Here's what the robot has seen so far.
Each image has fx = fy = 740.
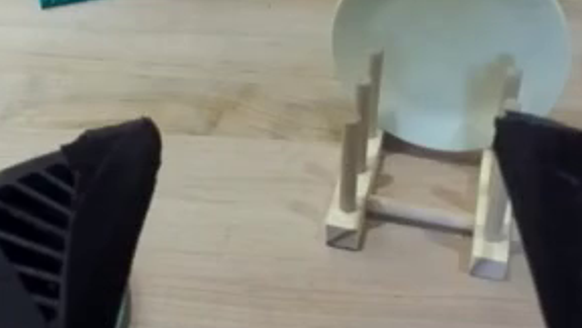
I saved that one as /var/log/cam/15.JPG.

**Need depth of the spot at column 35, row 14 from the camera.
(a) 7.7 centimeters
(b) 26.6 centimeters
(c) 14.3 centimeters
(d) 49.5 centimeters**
(d) 49.5 centimeters

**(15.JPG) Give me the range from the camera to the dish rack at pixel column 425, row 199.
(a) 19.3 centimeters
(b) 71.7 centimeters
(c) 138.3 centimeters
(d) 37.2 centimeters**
(d) 37.2 centimeters

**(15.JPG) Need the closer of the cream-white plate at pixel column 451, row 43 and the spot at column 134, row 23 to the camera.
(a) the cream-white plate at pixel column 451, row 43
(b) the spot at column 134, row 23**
(a) the cream-white plate at pixel column 451, row 43

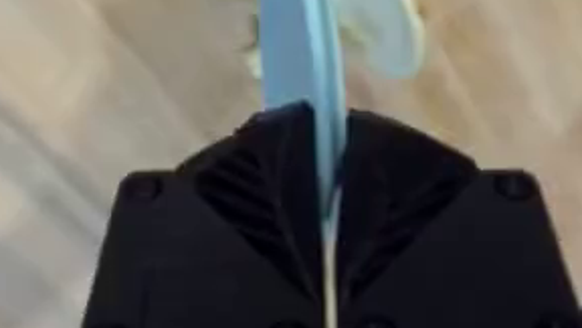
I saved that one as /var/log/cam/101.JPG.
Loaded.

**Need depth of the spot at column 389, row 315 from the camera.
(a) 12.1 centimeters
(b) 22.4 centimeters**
(a) 12.1 centimeters

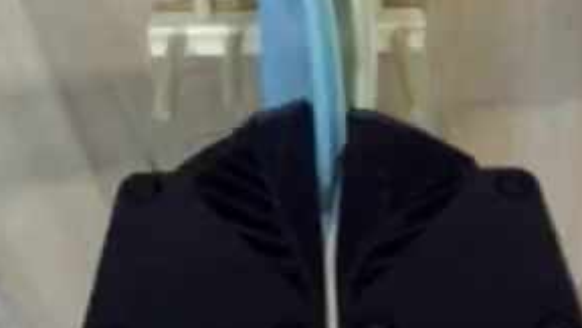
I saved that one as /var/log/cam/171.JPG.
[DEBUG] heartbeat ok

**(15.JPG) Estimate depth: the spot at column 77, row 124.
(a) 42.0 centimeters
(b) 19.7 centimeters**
(a) 42.0 centimeters

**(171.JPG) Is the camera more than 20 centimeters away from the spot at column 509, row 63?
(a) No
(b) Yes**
(b) Yes

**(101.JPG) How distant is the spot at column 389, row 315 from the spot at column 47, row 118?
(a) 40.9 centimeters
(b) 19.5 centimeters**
(a) 40.9 centimeters

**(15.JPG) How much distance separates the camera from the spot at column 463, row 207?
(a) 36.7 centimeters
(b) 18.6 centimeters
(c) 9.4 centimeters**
(a) 36.7 centimeters

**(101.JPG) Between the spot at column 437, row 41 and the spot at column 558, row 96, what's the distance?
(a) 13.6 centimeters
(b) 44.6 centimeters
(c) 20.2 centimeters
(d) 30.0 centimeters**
(a) 13.6 centimeters

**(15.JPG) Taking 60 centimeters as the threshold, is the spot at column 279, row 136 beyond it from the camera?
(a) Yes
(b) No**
(b) No

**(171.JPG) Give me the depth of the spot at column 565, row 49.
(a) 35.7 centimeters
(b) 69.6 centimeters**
(a) 35.7 centimeters

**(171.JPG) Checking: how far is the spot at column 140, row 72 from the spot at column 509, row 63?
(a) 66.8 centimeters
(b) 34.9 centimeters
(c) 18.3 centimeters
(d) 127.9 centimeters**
(c) 18.3 centimeters

